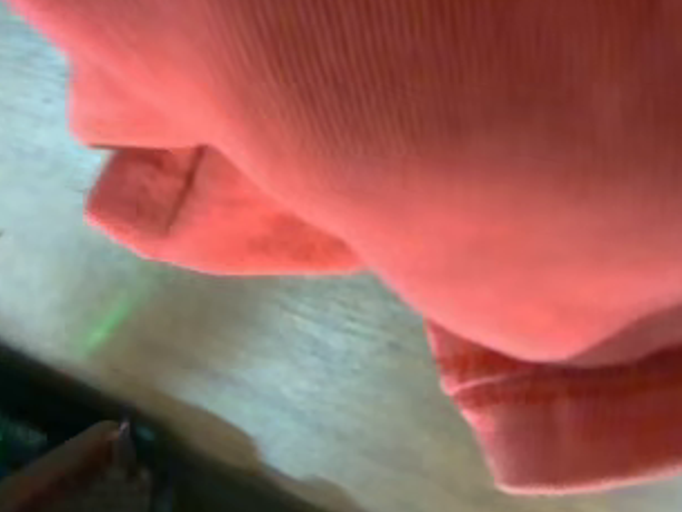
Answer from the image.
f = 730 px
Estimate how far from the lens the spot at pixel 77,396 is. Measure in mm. 334
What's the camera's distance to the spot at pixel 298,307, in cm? 20.4
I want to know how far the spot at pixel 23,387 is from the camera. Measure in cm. 34.0
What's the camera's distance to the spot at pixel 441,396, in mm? 196
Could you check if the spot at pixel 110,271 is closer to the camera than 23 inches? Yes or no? Yes.
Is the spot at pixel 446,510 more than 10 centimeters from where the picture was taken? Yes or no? Yes.
